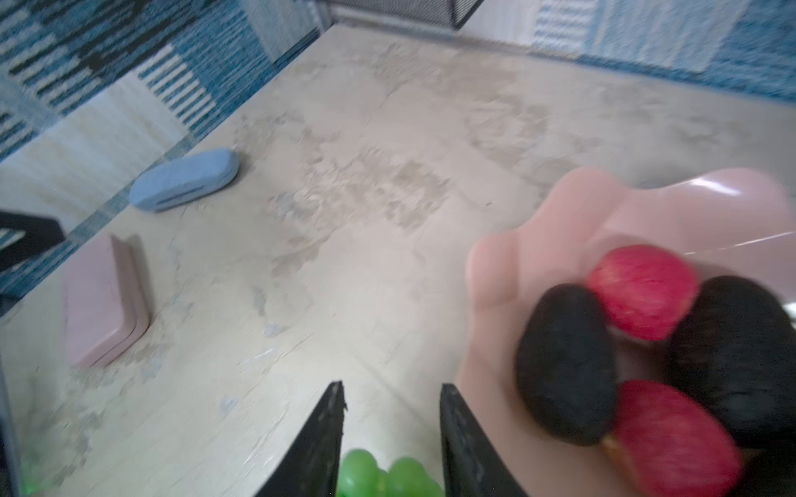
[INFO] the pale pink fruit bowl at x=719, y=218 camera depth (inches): 7.3
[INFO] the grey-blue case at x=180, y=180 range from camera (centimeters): 37.9
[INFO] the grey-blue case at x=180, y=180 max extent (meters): 0.162
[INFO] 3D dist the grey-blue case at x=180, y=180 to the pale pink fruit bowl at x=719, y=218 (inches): 21.4
